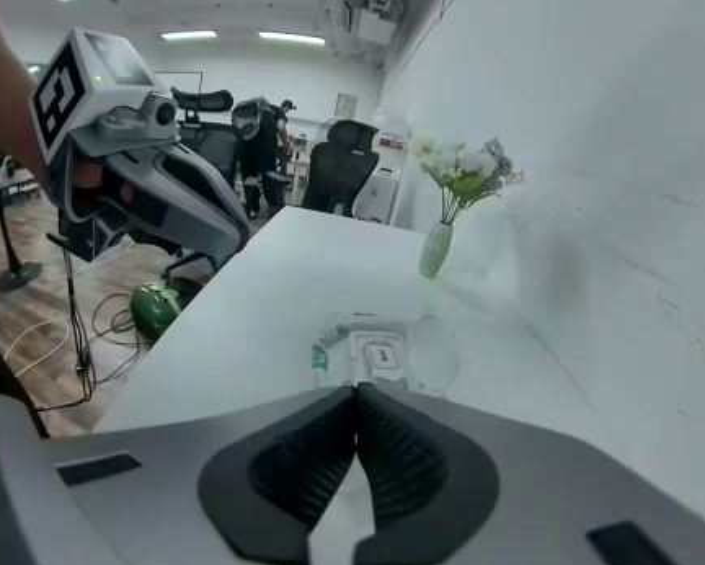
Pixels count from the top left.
How far does the pack at (x=371, y=353) lie from the point of view of this shot?
=> 26.8 centimetres
what depth is pixel (x=170, y=301) at
=> 107.7 centimetres
At what distance from the camera does pixel (x=289, y=291) appear?
=> 42.0 centimetres
Is pixel (x=549, y=66) more than 19 centimetres from where the picture was taken? Yes or no?
=> yes
Please report the distance between the lens and pixel (x=532, y=77).
=> 46.3 centimetres
How much distance separates the camera from pixel (x=364, y=263)?
=> 58.1 centimetres
Taking 57 centimetres as the threshold, is pixel (x=167, y=348) beyond it from the camera? Yes or no?
=> no
